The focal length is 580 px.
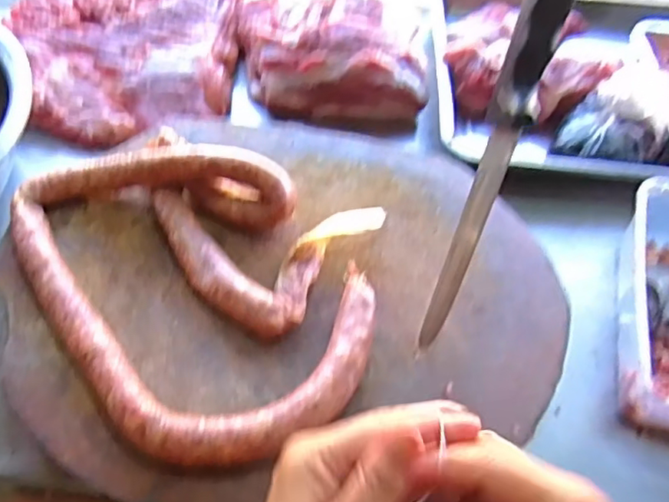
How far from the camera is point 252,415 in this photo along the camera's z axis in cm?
38.1

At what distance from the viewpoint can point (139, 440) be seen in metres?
0.37

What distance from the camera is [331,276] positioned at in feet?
1.64

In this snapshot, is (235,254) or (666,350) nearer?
(235,254)

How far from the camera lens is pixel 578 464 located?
1.786 feet

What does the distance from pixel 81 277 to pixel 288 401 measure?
0.677ft

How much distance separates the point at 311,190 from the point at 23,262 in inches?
10.29

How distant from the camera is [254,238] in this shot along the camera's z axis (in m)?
0.51

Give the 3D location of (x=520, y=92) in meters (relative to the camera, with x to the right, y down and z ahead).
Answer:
(0.107, -0.092, 0.354)

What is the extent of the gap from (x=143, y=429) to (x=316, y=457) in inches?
6.11

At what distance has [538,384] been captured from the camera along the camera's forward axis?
46.6 cm

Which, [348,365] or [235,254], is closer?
[348,365]

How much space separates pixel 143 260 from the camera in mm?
482

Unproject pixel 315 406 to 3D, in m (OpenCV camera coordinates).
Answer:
(-0.014, 0.105, 0.392)

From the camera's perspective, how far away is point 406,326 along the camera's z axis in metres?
0.48

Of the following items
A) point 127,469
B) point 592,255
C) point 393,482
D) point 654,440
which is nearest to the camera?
point 393,482

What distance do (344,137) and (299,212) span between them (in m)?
0.12

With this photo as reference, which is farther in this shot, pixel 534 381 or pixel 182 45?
pixel 182 45

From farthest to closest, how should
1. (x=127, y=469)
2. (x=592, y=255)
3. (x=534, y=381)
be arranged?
(x=592, y=255)
(x=534, y=381)
(x=127, y=469)

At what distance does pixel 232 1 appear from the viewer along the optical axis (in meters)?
0.81

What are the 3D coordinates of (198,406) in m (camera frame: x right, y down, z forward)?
(-0.099, 0.112, 0.409)

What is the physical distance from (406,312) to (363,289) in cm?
5.0

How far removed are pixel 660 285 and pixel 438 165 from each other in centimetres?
24.5
